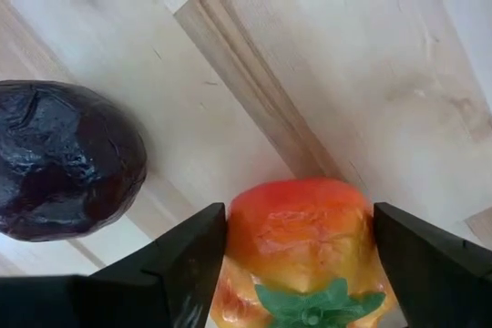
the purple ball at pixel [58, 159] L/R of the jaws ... Left.
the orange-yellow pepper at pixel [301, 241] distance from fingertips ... 16 mm.
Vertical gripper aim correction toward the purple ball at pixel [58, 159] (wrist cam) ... Up.
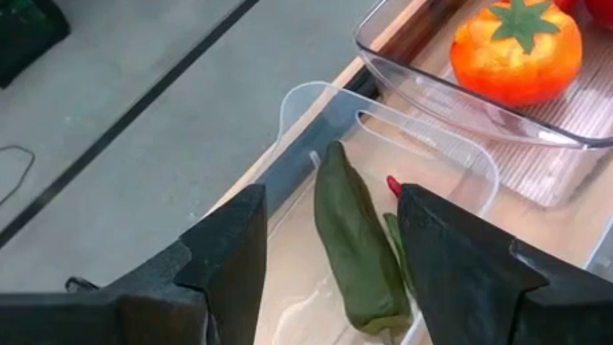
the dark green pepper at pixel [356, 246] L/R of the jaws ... Right.
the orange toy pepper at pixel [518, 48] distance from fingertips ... 224 mm.
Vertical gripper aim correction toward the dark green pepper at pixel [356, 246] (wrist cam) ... Down.
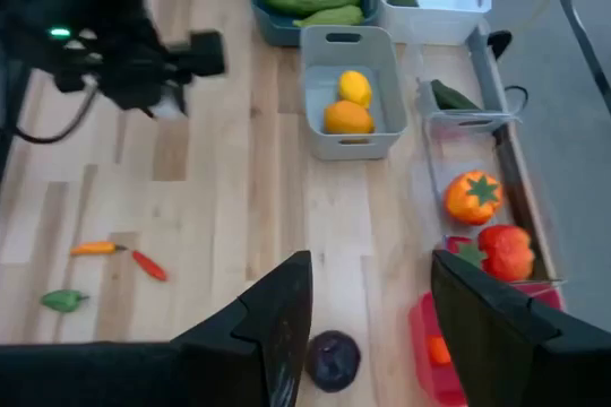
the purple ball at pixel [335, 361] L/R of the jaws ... Left.
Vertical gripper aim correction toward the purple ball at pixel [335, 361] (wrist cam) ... Down.
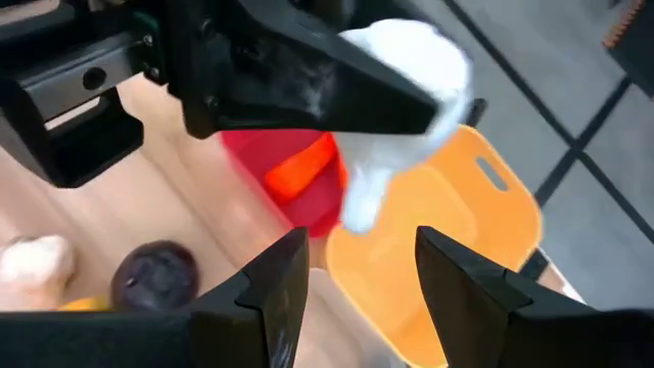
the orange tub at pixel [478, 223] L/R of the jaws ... Right.
